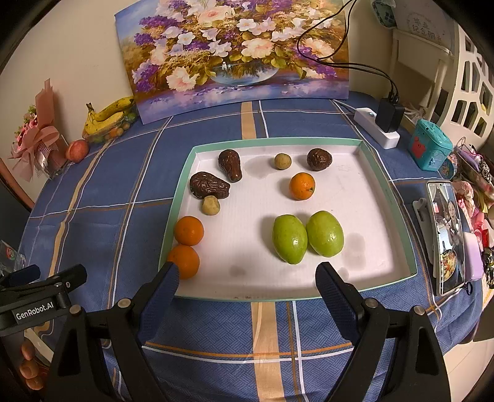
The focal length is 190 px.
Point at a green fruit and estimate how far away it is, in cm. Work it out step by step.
Position in the image: (289, 231)
Edges: (289, 215), (289, 263)
Size in pixels = 263 - 215 = 48 px
True size ≈ 5.0 cm
Distance from the camera = focal length × true size / size in pixels = 190 × 5.0 / 48 = 19.8 cm
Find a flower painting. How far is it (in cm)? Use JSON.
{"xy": [191, 55], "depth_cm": 32.3}
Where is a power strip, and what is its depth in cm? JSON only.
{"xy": [364, 116], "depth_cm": 30.6}
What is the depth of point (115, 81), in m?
0.38
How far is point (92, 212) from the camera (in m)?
0.28
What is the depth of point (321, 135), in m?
0.31
